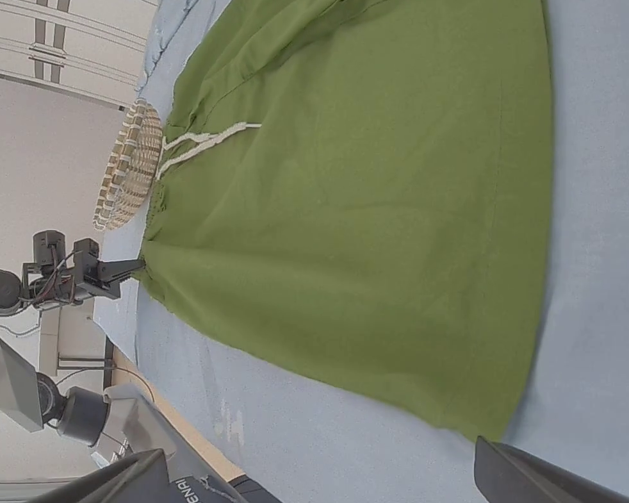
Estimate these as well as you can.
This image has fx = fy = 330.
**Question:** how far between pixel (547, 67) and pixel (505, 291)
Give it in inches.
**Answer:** 3.9

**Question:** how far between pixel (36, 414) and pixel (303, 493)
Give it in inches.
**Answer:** 17.0

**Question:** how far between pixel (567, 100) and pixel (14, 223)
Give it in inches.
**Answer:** 124.9

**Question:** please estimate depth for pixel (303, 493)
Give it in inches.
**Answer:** 6.7

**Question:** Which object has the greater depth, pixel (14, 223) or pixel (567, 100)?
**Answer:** pixel (14, 223)

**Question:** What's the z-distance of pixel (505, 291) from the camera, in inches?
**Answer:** 4.6

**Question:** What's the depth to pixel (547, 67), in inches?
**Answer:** 4.6

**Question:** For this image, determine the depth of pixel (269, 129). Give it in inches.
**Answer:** 10.2

